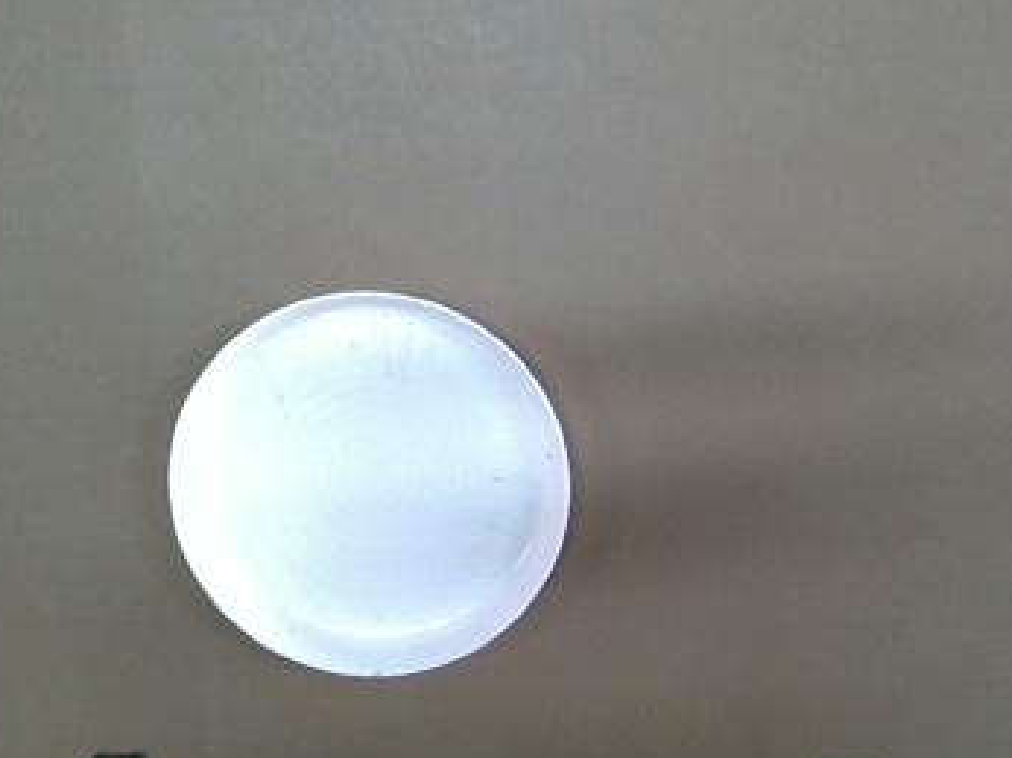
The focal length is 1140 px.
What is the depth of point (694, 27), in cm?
50.5
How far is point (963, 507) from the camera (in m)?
0.55
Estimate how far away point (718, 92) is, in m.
0.51
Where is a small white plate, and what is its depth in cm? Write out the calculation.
Pixel: (367, 458)
Endpoints: (171, 484), (568, 484)
Apparent size = 568 − 171 = 397 px
Physical size ≈ 18.4 cm
Depth = focal length × physical size ÷ apparent size = 1140 × 18.4 ÷ 397 = 52.8 cm
